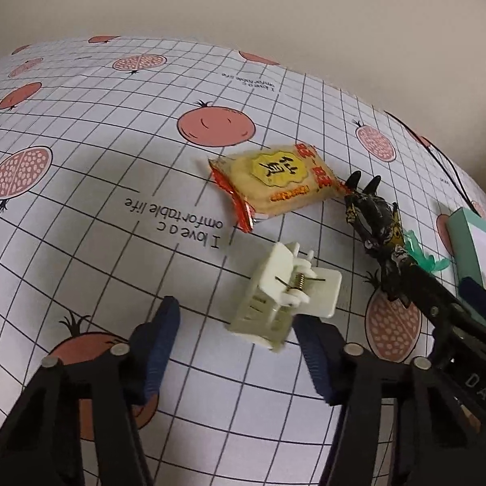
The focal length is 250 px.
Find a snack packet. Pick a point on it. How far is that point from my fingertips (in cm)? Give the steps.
Where the fingertips would meet: pixel (233, 303), depth ≈ 13.1 cm
Snack packet: pixel (276, 180), depth ≈ 14.3 cm
Ahead = object depth - fingertip depth = 14.3 - 13.1 = 1.2 cm
Right of the fingertips ≈ 2.5 cm
Down from the fingertips ≈ -6.9 cm
Total distance = sqrt(ahead^2 + right^2 + down^2) = sqrt(1.2^2 + 2.5^2 + (-6.9)^2) = 7.4 cm
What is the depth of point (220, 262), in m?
0.140
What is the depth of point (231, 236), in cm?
14.9
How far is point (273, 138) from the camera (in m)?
0.202
